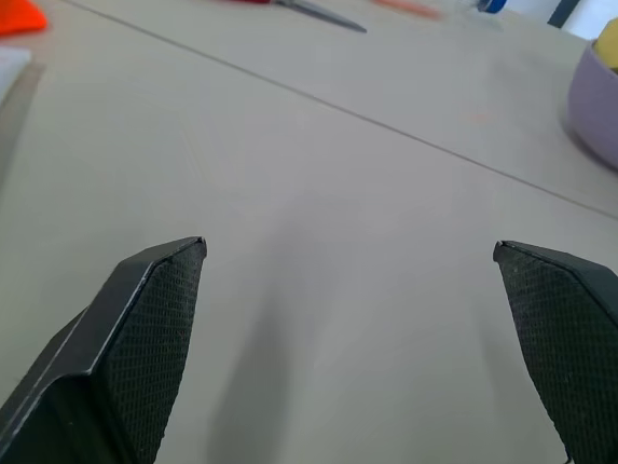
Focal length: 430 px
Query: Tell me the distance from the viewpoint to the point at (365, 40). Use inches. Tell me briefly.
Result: About 14.3 inches from the camera.
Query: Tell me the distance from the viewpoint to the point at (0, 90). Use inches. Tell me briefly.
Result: About 7.3 inches from the camera.
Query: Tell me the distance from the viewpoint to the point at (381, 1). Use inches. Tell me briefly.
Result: About 17.5 inches from the camera.
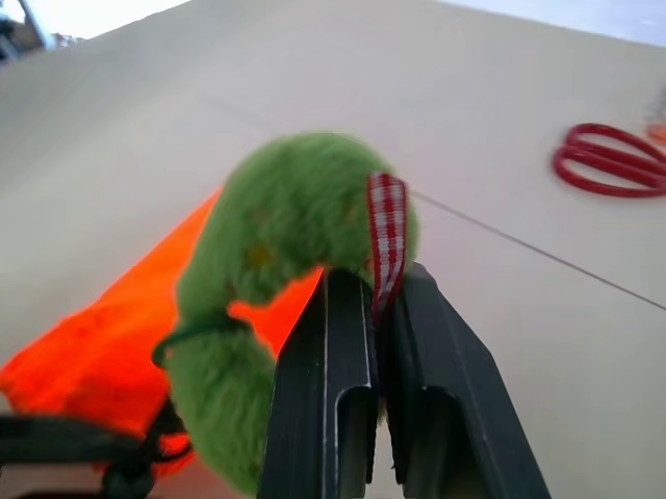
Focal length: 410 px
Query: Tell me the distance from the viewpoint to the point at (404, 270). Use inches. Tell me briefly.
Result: About 3.0 inches from the camera.
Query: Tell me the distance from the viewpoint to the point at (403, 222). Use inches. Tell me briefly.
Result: About 2.9 inches from the camera.
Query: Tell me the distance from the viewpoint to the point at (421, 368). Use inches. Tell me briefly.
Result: About 2.4 inches from the camera.
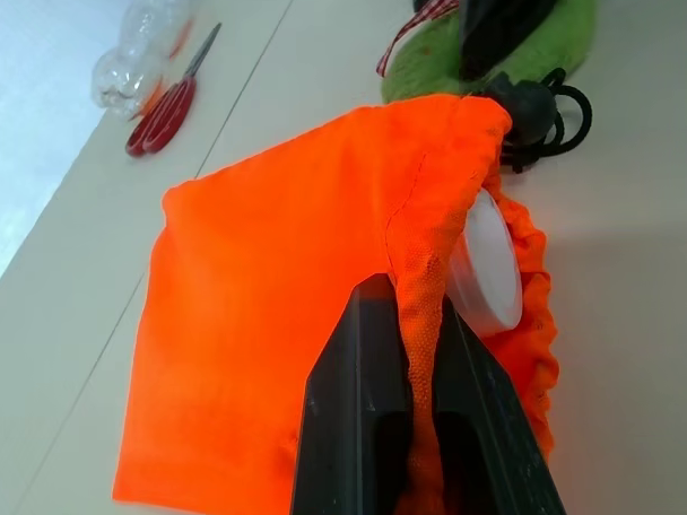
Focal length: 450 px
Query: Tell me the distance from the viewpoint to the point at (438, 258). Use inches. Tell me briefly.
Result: About 2.8 inches from the camera.
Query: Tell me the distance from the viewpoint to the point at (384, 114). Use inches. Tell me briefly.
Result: About 5.2 inches from the camera.
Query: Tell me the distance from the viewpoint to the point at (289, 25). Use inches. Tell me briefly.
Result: About 13.5 inches from the camera.
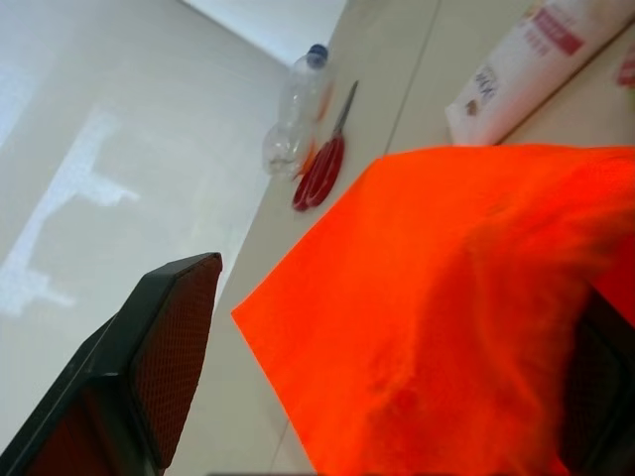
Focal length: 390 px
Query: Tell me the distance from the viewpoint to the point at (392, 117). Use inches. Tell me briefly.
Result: About 12.8 inches from the camera.
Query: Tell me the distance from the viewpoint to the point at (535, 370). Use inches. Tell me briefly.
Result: About 2.8 inches from the camera.
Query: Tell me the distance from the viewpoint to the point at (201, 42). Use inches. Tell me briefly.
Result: About 32.0 inches from the camera.
